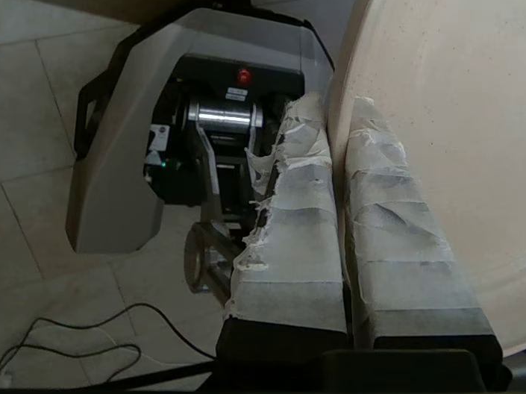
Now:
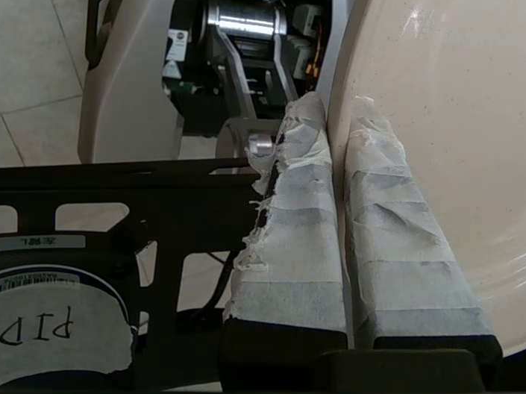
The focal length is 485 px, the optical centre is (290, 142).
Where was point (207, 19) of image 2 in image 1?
[188, 113]
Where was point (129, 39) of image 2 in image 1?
[114, 137]
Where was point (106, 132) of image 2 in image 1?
[91, 214]
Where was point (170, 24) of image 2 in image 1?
[152, 121]
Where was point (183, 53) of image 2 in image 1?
[164, 144]
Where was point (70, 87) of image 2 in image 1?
[65, 159]
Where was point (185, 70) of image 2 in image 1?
[167, 155]
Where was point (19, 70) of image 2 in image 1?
[18, 144]
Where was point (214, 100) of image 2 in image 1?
[194, 180]
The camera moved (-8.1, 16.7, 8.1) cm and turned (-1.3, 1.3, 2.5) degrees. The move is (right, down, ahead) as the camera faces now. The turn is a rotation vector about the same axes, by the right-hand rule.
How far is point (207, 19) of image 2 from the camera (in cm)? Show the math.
In image 1: (188, 113)
Lens distortion: small
With the camera's turn undone = (188, 113) rotated by (1.3, -1.3, -2.5) degrees = (175, 107)
Parallax in y = 107 - 19 = 88 px
Pixels from centre = 107 - 142 = -35 px
Depth = (focal length * move down - pixels from centre * move ahead) / parallax = (485 * 16.7 - (-35) * 8.1) / 88 = (8099.5 - (-283.5)) / 88 = 8383 / 88 = 95.3 cm
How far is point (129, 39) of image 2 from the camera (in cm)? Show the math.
In image 1: (114, 137)
Lens distortion: small
With the camera's turn undone = (114, 137) rotated by (1.3, -1.3, -2.5) degrees = (101, 134)
Parallax in y = 134 - 39 = 95 px
Pixels from centre = 134 - 142 = -8 px
Depth = (focal length * move down - pixels from centre * move ahead) / parallax = (485 * 16.7 - (-8) * 8.1) / 95 = (8099.5 - (-64.8)) / 95 = 8164.3 / 95 = 85.9 cm
